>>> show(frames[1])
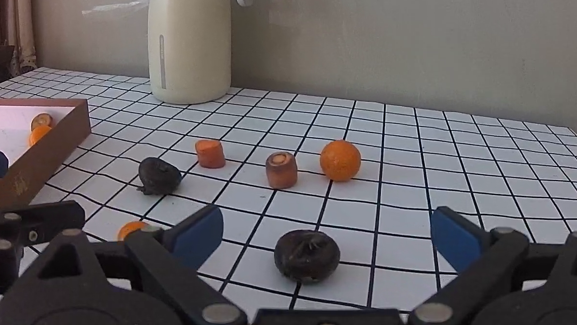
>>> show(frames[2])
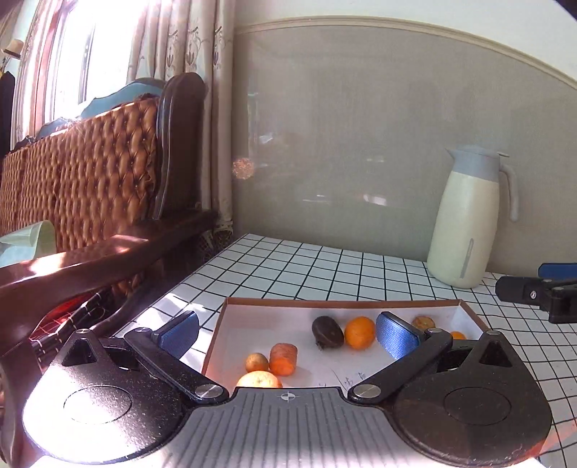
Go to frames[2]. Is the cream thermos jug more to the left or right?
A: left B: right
B
